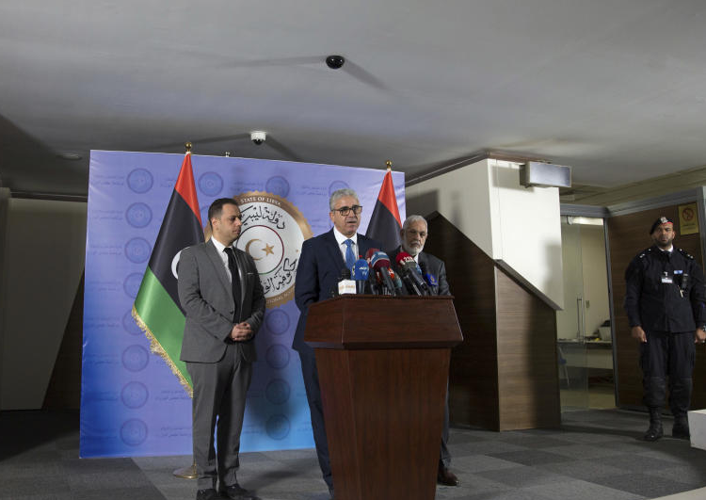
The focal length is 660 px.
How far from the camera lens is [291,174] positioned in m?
5.19

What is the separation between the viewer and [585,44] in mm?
3932

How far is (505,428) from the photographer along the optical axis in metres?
5.86

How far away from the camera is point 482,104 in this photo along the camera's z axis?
4.93m

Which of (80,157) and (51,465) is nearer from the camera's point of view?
(51,465)

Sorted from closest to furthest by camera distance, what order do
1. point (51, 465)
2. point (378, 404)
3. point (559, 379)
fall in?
point (378, 404), point (51, 465), point (559, 379)

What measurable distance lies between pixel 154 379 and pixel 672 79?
4.10 m

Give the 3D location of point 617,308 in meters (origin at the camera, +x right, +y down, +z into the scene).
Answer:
(2.94, 0.65, 7.54)

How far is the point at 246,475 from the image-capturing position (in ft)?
13.1

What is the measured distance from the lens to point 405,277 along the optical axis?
110 inches

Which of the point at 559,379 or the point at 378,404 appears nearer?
the point at 378,404

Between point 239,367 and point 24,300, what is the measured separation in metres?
5.26

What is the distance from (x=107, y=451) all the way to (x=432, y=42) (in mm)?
3457

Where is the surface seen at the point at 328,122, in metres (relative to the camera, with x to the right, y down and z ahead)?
(-0.20, -1.03, 5.35)

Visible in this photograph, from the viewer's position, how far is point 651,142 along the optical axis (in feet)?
19.7

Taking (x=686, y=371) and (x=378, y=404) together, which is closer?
(x=378, y=404)

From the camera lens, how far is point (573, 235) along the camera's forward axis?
718 cm

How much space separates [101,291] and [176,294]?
0.53 metres

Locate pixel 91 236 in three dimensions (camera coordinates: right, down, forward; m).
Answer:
(-1.88, -0.09, 4.72)

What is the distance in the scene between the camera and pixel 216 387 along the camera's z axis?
130 inches

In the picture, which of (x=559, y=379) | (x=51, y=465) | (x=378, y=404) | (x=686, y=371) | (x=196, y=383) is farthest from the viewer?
(x=559, y=379)

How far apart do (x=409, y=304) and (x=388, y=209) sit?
9.62ft

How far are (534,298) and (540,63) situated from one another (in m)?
2.70
